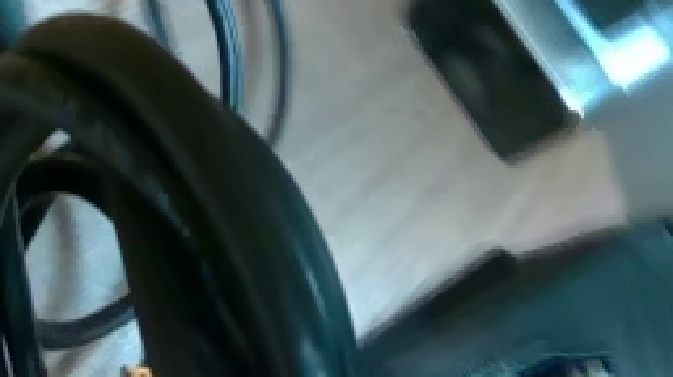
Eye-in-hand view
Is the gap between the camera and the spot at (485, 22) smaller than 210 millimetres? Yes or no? yes
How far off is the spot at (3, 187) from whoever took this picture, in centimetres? ~10.8 centimetres
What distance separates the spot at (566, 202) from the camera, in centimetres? ~69.4 centimetres
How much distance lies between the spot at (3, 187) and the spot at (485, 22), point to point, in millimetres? ~86 millimetres
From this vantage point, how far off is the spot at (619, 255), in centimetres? ~11.4 centimetres
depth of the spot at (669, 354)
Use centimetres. ~11.1 centimetres
